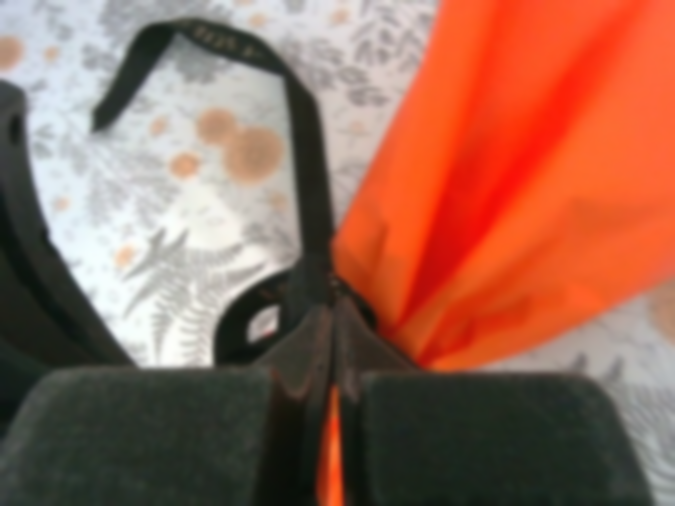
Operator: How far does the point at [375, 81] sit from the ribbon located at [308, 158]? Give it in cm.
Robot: 7.7 centimeters
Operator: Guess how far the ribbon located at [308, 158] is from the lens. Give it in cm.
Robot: 29.7 centimeters
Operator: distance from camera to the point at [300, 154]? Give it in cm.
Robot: 29.9 centimeters
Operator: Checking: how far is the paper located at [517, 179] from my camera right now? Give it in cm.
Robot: 19.7 centimeters
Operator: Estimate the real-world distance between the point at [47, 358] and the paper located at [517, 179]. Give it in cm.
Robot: 19.4 centimeters
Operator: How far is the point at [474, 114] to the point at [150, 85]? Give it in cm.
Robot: 27.0 centimeters
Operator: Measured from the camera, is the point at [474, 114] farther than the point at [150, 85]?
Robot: No
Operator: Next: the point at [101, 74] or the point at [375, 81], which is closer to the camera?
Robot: The point at [375, 81]
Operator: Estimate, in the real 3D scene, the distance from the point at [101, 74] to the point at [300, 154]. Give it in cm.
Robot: 20.4 centimeters
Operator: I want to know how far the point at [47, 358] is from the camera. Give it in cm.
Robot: 10.3 centimeters
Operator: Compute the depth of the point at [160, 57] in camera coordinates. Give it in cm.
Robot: 34.7 centimeters
